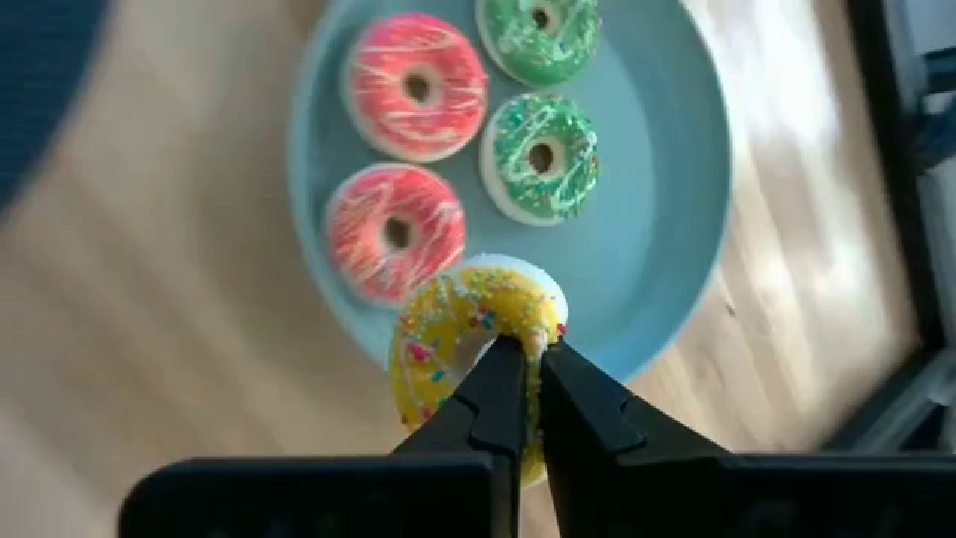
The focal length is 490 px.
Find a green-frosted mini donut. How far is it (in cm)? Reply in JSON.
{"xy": [539, 32], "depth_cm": 18.1}
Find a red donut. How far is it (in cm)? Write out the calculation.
Position in the image: (416, 76)
Endpoints: (344, 88), (487, 88)
Span in the image = 487 - 344 = 143 px
Physical span ≈ 4.9 cm
Depth = focal length * physical span / span in the image = 490 * 4.9 / 143 = 16.8 cm
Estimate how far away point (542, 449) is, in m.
0.092
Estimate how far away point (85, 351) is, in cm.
14.9
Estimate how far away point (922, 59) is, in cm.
28.0
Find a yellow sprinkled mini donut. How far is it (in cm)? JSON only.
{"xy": [493, 298], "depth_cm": 10.4}
